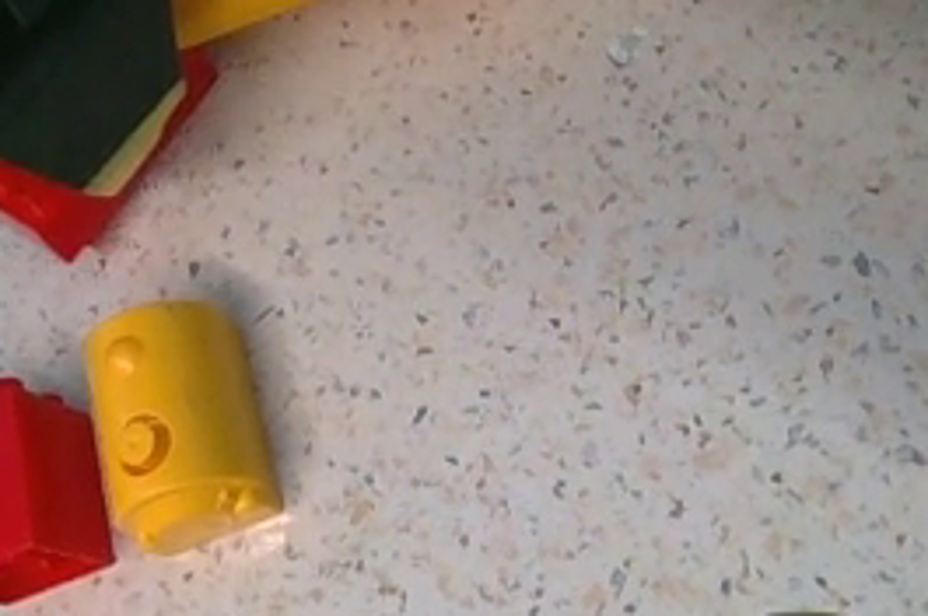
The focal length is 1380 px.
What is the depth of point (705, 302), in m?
0.283
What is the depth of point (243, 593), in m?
0.303
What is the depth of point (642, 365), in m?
0.284
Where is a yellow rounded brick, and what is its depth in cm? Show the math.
Pixel: (190, 474)
Edge pixels: (147, 310), (205, 541)
Span in pixels = sqrt((205 - 147)^2 + (541 - 310)^2) = 238 px
True span ≈ 5.2 cm
Distance from the camera = focal length * true span / span in pixels = 1380 * 5.2 / 238 = 30.2 cm
